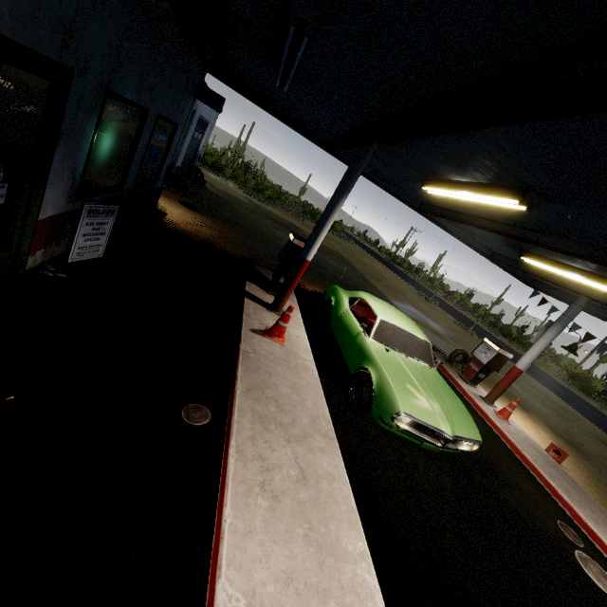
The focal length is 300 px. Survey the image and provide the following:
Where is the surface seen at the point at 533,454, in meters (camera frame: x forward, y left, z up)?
(7.42, -5.62, -3.70)

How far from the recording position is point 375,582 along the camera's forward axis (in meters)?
2.67

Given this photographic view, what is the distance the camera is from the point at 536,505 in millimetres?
5746

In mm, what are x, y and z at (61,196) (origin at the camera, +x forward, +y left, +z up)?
(4074, 3253, 1432)

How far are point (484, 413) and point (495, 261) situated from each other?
589 centimetres

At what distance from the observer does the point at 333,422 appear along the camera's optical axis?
4.71 m

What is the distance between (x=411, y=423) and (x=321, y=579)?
261 centimetres

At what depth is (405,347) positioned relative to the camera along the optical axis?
612cm

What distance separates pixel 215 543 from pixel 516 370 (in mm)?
9357

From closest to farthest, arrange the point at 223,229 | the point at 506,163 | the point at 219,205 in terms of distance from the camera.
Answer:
the point at 506,163
the point at 223,229
the point at 219,205

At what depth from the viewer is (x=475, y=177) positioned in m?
5.09

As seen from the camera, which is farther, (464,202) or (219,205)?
(219,205)

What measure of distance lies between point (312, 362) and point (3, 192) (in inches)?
185

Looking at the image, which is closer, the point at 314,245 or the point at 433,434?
the point at 433,434

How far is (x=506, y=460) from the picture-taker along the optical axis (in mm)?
6832

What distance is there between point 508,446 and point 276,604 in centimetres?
771

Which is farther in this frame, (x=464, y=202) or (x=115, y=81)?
(x=464, y=202)

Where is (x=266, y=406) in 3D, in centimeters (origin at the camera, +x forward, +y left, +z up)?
(392, 48, -133)

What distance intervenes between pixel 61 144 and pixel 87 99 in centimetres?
66

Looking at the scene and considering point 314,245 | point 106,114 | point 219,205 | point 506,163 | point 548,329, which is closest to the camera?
point 506,163

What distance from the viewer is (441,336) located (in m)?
16.0

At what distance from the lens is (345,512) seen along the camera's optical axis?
10.3ft

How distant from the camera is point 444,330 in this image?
17984 millimetres
